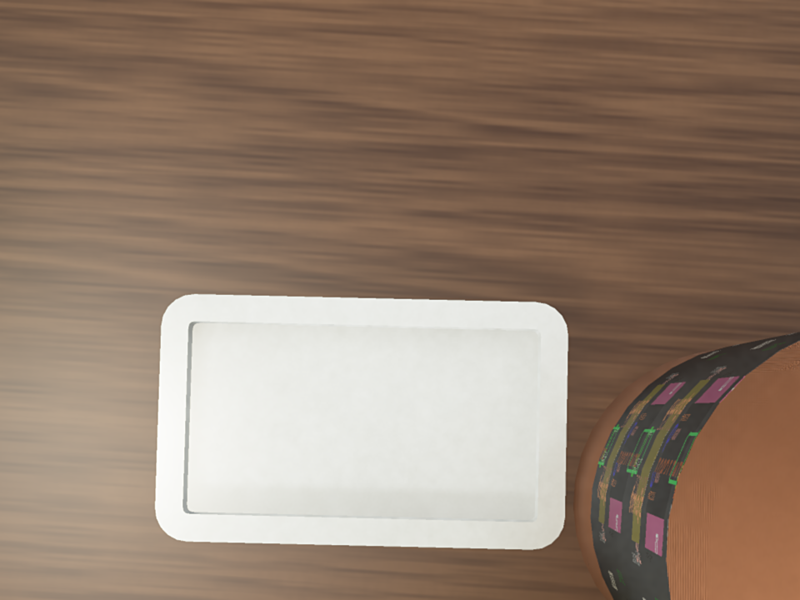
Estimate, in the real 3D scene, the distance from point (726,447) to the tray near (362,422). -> roughly 18.4 cm
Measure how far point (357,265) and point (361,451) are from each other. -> roughly 4.6 cm
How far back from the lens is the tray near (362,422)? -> roughly 41.9 cm
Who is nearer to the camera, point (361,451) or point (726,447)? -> point (726,447)
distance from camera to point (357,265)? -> roughly 42.4 cm
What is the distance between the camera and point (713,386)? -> roughly 29.3 cm
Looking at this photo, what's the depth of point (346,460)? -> roughly 41.8 cm
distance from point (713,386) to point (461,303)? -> roughly 12.6 cm
